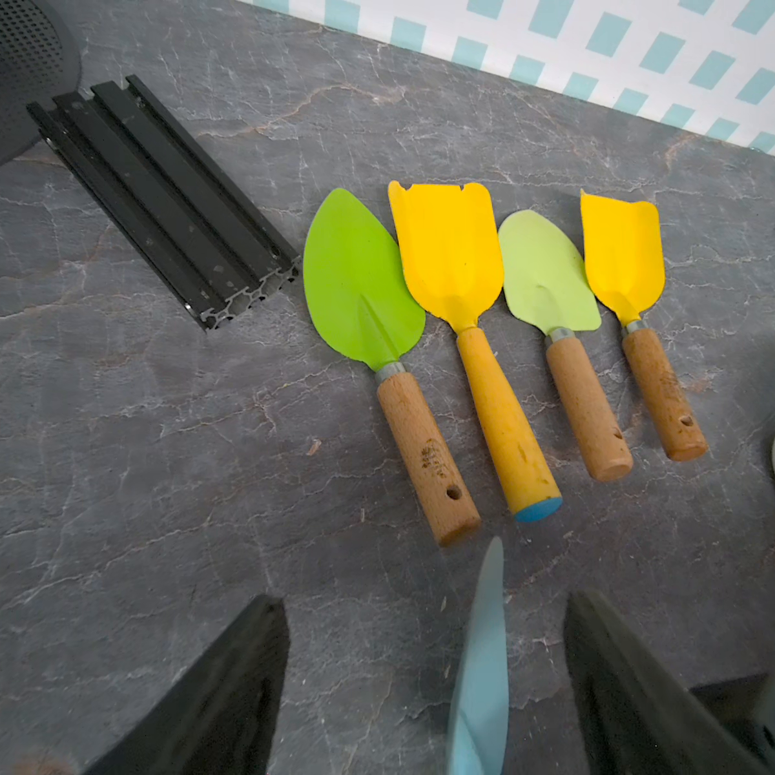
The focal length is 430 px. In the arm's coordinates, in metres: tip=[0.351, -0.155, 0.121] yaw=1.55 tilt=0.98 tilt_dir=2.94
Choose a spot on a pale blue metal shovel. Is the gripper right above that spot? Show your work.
Pale blue metal shovel: pixel (480, 695)
Where the gripper would land: (353, 620)
Offset right in the image ≈ 0.051 m
Offset up in the image ≈ -0.025 m
Image right, in the arm's axes = (cos(yaw), sin(yaw)) = (cos(1.55), sin(1.55)) = (0.021, 1.000)
Image up, in the arm's axes = (-sin(yaw), cos(yaw)) = (-1.000, 0.021)
Move = offset right × image right + offset up × image up = 0.051 × (0.021, 1.000) + (-0.025) × (-1.000, 0.021) = (0.026, 0.050) m
Target = tip + move = (0.351, -0.155) + (0.026, 0.050) = (0.377, -0.105) m
Distance to move = √(0.026² + 0.050²) = 0.056 m
Lined up (within 0.02 m)? 0.056 ≥ 0.02, so no
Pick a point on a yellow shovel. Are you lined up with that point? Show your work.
Yellow shovel: pixel (618, 224)
Where the gripper would land: (353, 620)
Offset right in the image ≈ 0.172 m
Offset up in the image ≈ 0.240 m
Image right, in the arm's axes = (cos(yaw), sin(yaw)) = (cos(1.55), sin(1.55)) = (0.021, 1.000)
Image up, in the arm's axes = (-sin(yaw), cos(yaw)) = (-1.000, 0.021)
Move = offset right × image right + offset up × image up = 0.172 × (0.021, 1.000) + 0.240 × (-1.000, 0.021) = (-0.236, 0.177) m
Target = tip + move = (0.351, -0.155) + (-0.236, 0.177) = (0.115, 0.022) m
Distance to move = √((-0.236)² + 0.177²) = 0.295 m
Lined up (within 0.02 m)? 0.295 ≥ 0.02, so no
